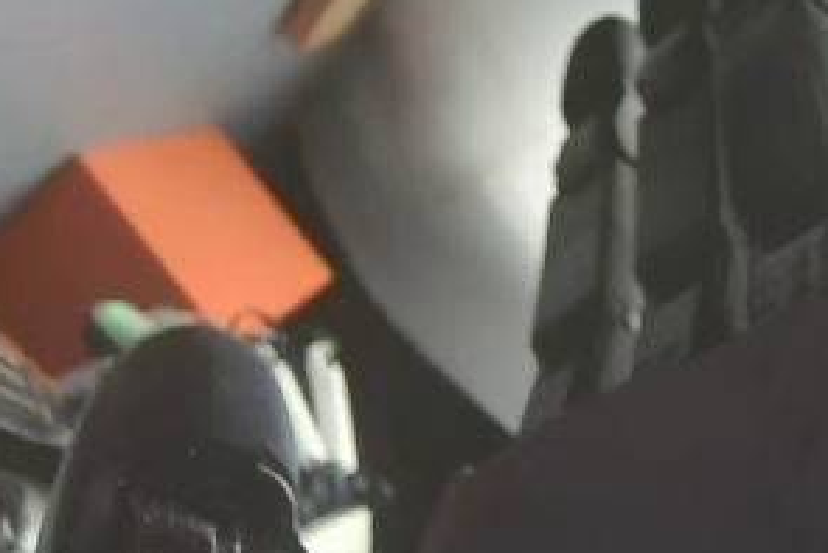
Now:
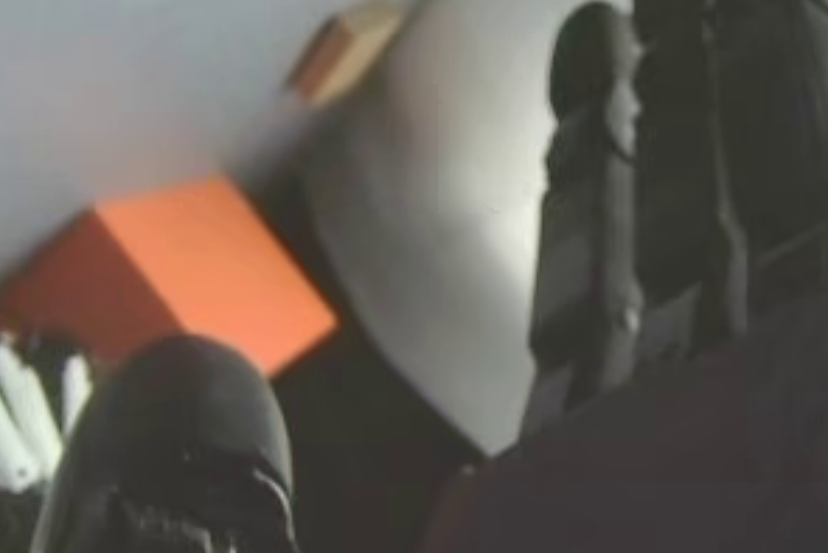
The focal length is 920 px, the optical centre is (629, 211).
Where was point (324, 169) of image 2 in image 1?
[318, 123]
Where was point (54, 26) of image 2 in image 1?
out of view
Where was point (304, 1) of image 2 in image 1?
out of view
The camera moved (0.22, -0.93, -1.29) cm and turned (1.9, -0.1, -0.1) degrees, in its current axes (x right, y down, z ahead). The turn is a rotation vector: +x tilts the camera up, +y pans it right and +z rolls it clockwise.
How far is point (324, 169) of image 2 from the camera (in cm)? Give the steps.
In image 1: (318, 123)
Lens distortion: small
With the camera's turn undone = (318, 123) rotated by (-1.9, 0.1, 0.1) degrees = (321, 153)
Parallax in y = 153 - 169 = -16 px
Pixels from centre = 153 - 211 = -58 px
Depth = (focal length * move down - pixels from centre * move ahead) / parallax = (920 * (-0.93) - (-58) * (-1.29)) / (-16) = (-855.6 - 74.82) / (-16) = -930.42 / (-16) = 58.2 cm
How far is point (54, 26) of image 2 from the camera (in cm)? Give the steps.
In image 1: out of view, so can't triangulate
Depth ≈ 26.3 cm
